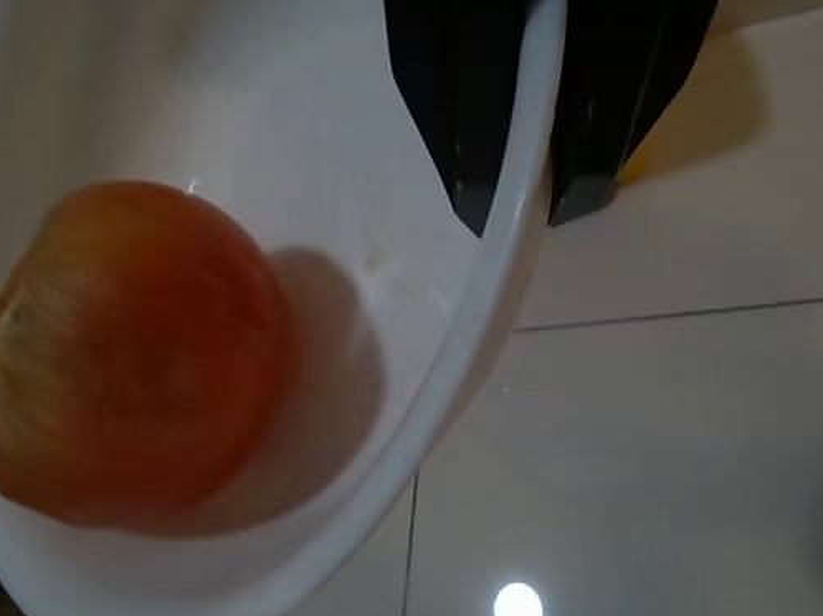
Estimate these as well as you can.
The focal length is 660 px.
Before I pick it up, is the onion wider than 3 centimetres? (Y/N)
Y.
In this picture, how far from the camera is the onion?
Approx. 11.0 centimetres.
